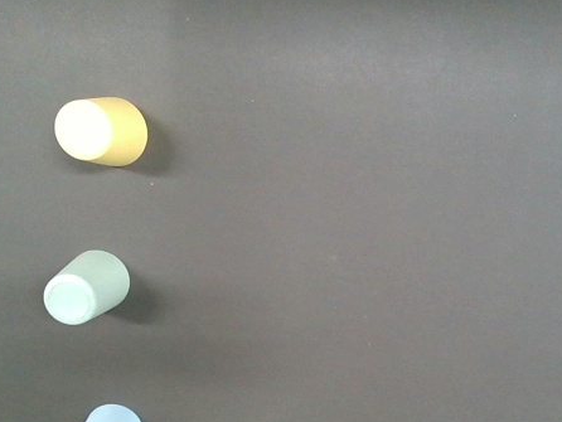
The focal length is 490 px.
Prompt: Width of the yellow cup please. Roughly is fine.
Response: 7 cm.

